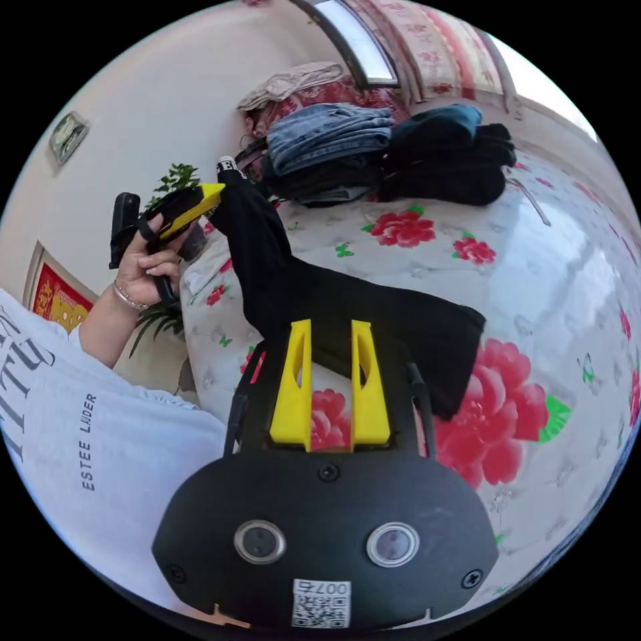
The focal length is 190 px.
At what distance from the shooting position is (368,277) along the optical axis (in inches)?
14.37

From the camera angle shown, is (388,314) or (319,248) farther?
(319,248)

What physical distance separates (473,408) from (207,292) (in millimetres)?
808

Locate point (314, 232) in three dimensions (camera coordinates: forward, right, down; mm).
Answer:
(532, -19, -288)

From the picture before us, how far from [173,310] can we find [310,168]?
1405mm

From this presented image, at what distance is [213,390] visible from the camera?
0.379m

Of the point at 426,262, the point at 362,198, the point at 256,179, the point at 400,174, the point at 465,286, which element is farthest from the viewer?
the point at 256,179

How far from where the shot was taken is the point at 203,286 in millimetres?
667

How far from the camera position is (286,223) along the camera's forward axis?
2.108 feet

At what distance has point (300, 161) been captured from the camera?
16.18 inches

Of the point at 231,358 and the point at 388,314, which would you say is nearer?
the point at 388,314

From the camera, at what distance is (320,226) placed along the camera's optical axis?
53.5cm

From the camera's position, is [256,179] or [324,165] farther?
[256,179]

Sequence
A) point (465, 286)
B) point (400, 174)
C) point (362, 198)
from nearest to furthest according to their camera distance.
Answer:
point (465, 286), point (400, 174), point (362, 198)

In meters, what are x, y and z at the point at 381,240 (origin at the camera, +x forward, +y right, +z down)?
(0.403, 0.143, -0.202)

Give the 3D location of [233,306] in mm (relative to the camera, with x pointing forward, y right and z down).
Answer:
(510, -255, -59)

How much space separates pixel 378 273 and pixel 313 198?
47.0 centimetres

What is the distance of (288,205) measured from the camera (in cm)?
74.2

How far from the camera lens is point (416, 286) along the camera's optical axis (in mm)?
310

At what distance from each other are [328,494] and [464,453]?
0.249 meters

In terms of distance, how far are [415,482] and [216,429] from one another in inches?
13.27

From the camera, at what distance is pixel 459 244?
313 millimetres

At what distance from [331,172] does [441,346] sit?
0.586 m
